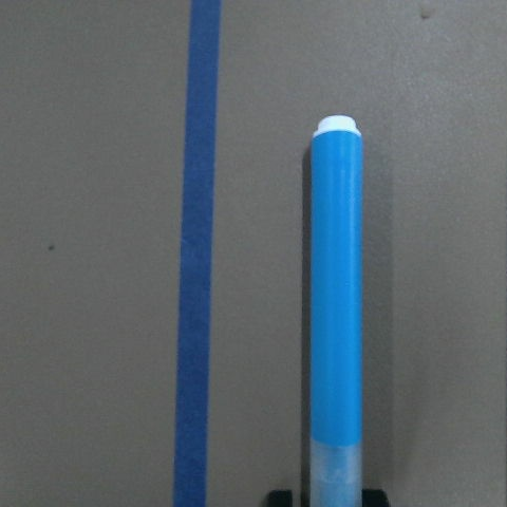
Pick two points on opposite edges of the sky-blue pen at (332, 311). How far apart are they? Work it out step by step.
Physical size ≈ 1.4 cm
Edge pixels: (312, 311), (360, 311)
Size in the image = 360 - 312 = 48 px
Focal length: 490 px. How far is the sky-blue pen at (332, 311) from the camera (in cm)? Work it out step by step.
Depth = focal length * physical size / size in the image = 490 * 1.4 / 48 = 14.3 cm
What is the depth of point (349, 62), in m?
0.163
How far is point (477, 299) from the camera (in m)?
0.157
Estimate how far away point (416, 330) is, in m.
0.155
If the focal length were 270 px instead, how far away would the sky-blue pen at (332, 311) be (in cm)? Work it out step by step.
Depth = focal length * physical size / size in the image = 270 * 1.4 / 48 = 7.9 cm
